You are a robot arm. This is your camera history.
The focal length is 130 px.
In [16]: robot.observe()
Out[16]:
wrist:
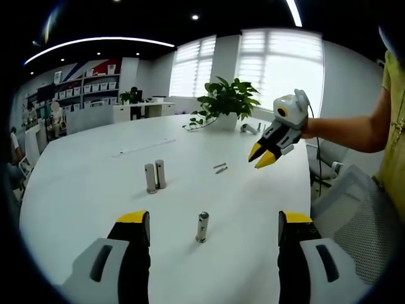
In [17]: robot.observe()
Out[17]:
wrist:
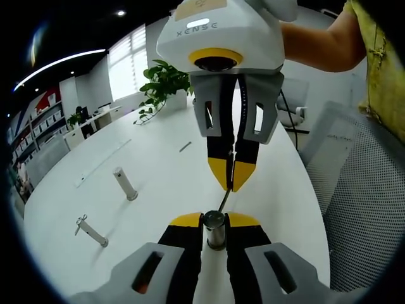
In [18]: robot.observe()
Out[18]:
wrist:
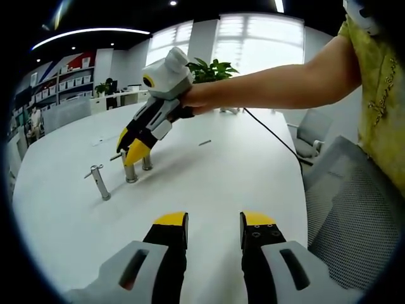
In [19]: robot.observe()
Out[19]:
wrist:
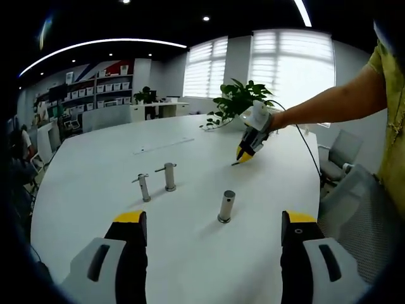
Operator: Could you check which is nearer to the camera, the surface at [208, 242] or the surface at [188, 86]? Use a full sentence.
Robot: The nearer to the camera, of the surface at [208, 242] and the surface at [188, 86], is the surface at [208, 242].
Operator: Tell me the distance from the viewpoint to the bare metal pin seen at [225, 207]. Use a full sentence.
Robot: The bare metal pin seen at [225, 207] appears at a camera distance of 8.2 inches.
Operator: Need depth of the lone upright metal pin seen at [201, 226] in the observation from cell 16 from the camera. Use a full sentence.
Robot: The camera is separated from the lone upright metal pin seen at [201, 226] in the observation from cell 16 by 6.3 inches.
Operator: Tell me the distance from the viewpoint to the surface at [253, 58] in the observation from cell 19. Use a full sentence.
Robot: The picture puts the surface at [253, 58] in the observation from cell 19 at a depth of 83.1 inches.
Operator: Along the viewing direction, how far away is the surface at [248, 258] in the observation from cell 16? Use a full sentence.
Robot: The camera is separated from the surface at [248, 258] in the observation from cell 16 by 5.9 inches.
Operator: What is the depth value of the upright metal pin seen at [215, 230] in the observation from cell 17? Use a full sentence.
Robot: The distance between the camera and the upright metal pin seen at [215, 230] in the observation from cell 17 comes out to 4.1 inches.
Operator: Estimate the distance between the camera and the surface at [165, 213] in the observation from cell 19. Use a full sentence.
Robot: Judging by eye, the surface at [165, 213] in the observation from cell 19 is 8.9 inches from the camera.
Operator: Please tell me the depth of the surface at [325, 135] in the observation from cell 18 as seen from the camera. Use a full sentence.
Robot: The surface at [325, 135] in the observation from cell 18 lies at roughly 47.1 inches from the camera.
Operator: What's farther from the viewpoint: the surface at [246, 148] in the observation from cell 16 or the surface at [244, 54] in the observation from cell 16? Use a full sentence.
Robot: Given the surface at [246, 148] in the observation from cell 16 and the surface at [244, 54] in the observation from cell 16, the farther one from the lens is the surface at [244, 54] in the observation from cell 16.
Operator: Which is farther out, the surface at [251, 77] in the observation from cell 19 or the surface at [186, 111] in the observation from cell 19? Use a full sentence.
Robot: From the camera's viewpoint, the farther of the surface at [251, 77] in the observation from cell 19 and the surface at [186, 111] in the observation from cell 19 is the surface at [186, 111] in the observation from cell 19.
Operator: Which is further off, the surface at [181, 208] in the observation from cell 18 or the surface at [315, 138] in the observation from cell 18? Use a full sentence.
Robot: Ranking the surface at [181, 208] in the observation from cell 18 and the surface at [315, 138] in the observation from cell 18 by depth, the farther comes out as the surface at [315, 138] in the observation from cell 18.
